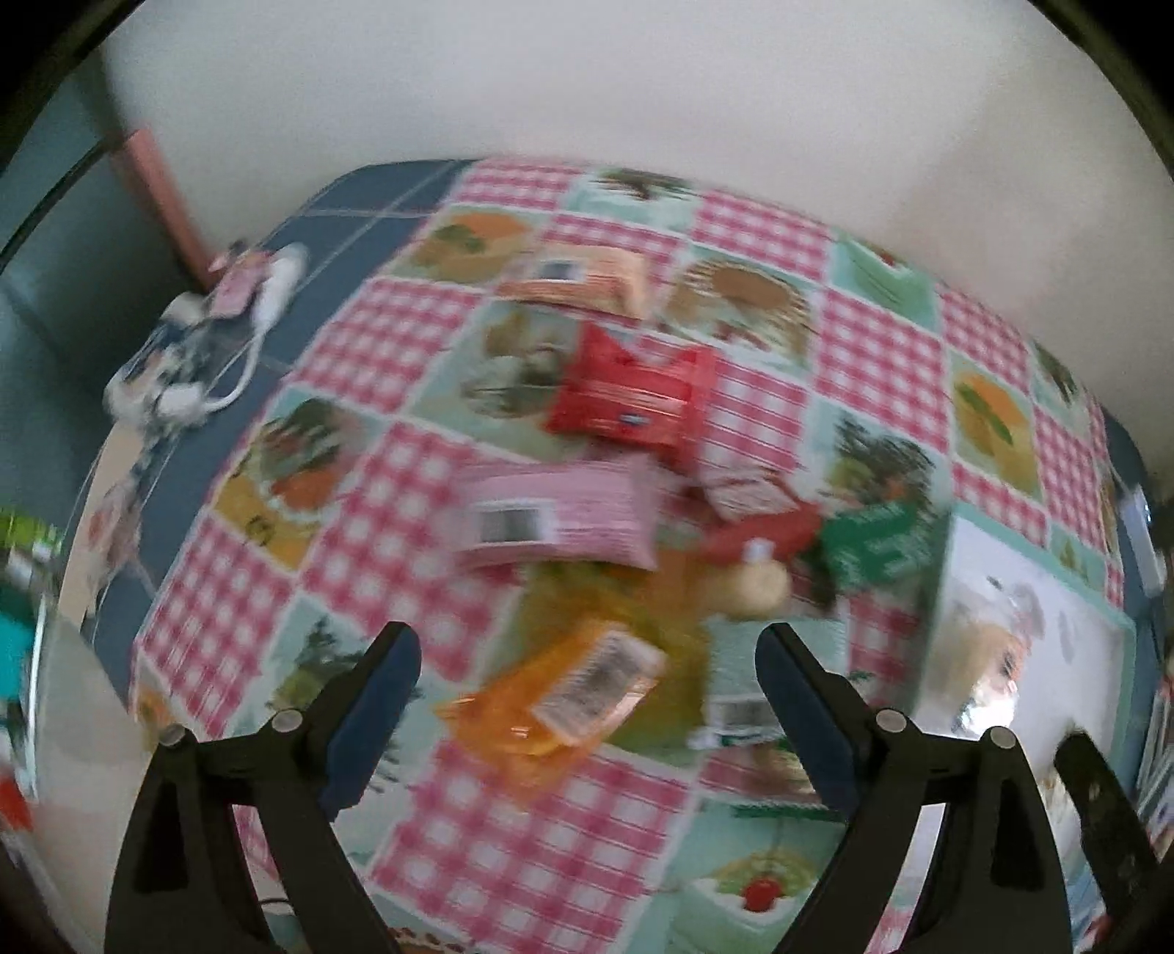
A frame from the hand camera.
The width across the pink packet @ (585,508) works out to 0.044 metres.
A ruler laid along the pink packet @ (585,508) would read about 0.095 metres.
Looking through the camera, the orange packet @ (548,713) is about 0.158 metres away.
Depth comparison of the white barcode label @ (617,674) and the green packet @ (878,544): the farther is the green packet.
